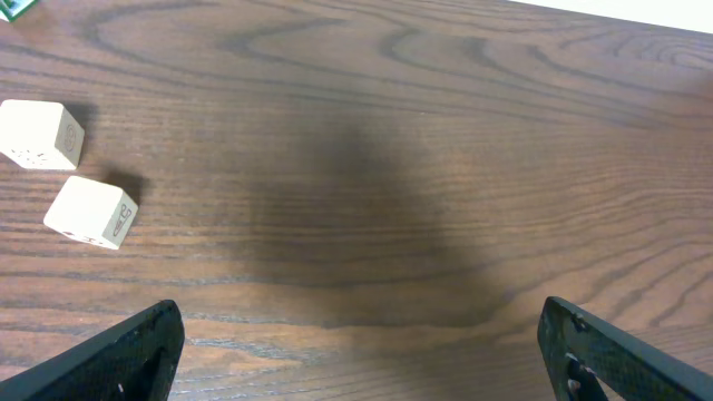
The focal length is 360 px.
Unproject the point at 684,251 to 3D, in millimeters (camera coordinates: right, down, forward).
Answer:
(308, 49, 333)

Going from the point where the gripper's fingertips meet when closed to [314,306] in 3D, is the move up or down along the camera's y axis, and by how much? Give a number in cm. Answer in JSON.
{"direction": "down", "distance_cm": 3.6}

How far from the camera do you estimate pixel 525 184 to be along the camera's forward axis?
31.6 cm

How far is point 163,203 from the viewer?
0.24 meters

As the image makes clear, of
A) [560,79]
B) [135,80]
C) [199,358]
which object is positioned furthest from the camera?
[560,79]

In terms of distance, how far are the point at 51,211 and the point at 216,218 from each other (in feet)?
0.29

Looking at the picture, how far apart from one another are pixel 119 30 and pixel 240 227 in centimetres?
18.4

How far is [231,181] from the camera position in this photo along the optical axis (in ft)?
0.84

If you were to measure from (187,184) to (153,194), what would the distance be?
2.2 cm

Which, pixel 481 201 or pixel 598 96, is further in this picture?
pixel 598 96

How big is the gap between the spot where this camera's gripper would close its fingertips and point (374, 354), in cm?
15.7

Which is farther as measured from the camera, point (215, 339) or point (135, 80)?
point (135, 80)

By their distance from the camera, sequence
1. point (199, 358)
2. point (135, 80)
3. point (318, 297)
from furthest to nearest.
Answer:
point (135, 80) → point (318, 297) → point (199, 358)

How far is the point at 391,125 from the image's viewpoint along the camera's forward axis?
305 millimetres

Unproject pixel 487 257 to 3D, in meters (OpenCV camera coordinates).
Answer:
(0.105, 0.046, 0.281)

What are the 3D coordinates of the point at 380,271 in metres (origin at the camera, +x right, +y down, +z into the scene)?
(0.019, 0.051, 0.257)

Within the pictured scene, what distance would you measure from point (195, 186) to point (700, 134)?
0.52m

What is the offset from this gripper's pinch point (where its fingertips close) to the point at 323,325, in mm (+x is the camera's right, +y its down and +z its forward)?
(-19, 48, 141)

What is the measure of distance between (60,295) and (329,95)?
0.744 feet

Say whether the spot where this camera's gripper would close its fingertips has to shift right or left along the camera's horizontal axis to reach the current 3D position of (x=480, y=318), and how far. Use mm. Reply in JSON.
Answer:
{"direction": "right", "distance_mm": 93}

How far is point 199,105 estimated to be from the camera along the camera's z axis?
27.0cm

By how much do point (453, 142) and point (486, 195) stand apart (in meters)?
0.05

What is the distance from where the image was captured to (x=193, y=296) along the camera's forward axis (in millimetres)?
223

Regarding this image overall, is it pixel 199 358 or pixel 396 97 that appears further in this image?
pixel 396 97

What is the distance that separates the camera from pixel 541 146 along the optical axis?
1.105ft

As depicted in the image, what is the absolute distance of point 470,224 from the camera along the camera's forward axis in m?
0.29

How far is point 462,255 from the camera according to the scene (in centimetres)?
27.7
